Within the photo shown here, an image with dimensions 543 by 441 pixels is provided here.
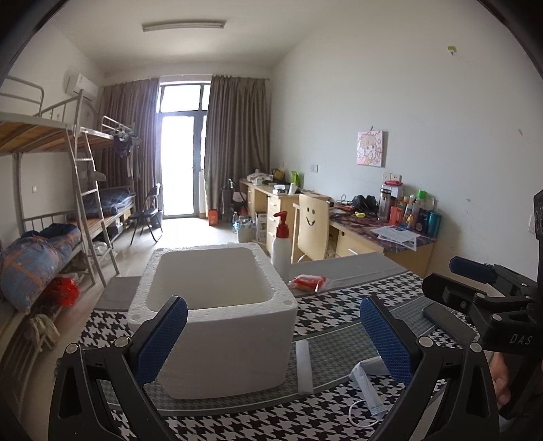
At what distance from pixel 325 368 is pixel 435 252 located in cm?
120.3

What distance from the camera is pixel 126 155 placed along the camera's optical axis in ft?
7.21

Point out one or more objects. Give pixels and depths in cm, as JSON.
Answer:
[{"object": "white strip", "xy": [304, 366], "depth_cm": 27.8}, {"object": "blue face mask", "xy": [368, 390], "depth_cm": 19.9}, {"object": "white pump bottle", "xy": [281, 243], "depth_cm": 42.1}, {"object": "houndstooth table", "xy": [326, 305], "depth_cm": 44.3}, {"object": "white foam box", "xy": [217, 315], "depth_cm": 17.6}, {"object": "red packet", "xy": [309, 282], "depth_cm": 49.7}]

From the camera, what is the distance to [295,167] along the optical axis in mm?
2813

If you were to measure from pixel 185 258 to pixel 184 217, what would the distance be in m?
3.79

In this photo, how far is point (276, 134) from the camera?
3.34 m

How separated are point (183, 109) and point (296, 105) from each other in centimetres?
212.6

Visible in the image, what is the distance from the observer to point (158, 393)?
7.98 inches

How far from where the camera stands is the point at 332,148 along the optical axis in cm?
197.3

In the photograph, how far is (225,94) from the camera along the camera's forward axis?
3088 millimetres

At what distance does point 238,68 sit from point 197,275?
4210mm

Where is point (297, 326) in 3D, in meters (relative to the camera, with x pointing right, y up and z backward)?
(0.048, -0.177, -0.379)

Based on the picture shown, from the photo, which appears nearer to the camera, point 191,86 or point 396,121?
point 396,121

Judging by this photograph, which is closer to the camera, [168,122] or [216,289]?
[216,289]

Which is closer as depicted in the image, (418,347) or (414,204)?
(418,347)

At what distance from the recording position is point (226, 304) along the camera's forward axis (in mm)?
338

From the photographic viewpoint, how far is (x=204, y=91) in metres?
3.08

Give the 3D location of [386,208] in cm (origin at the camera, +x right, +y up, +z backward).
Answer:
(74.1, 17.9, -122.5)
